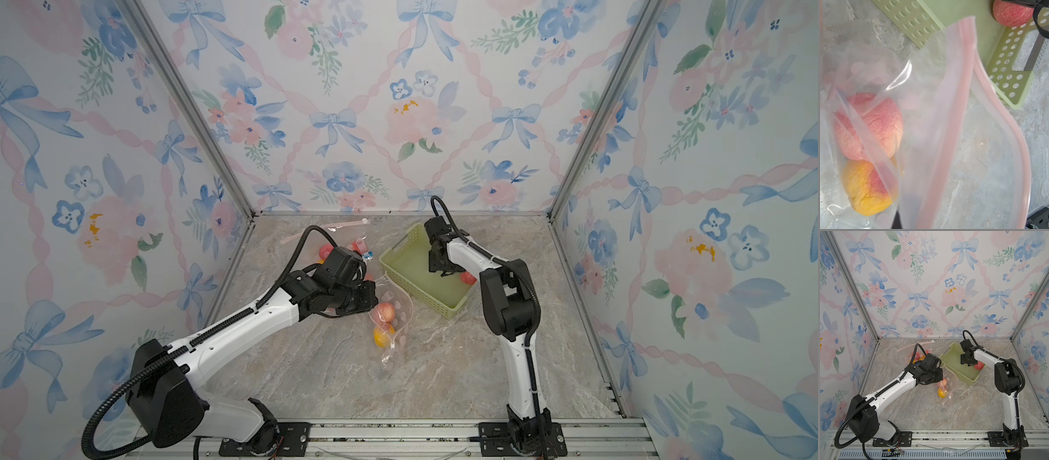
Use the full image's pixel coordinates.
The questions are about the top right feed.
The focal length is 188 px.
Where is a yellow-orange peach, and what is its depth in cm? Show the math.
Position in the image: (865, 189)
Endpoints: (847, 196), (879, 178)
Apparent size = sqrt((879 - 847)^2 + (196 - 178)^2) = 37 px
True size: about 3.5 cm
Depth = focal length * true size / apparent size = 188 * 3.5 / 37 = 17.8 cm
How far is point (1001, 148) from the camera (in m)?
0.365
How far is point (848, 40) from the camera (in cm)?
22.4
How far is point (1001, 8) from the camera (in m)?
0.317
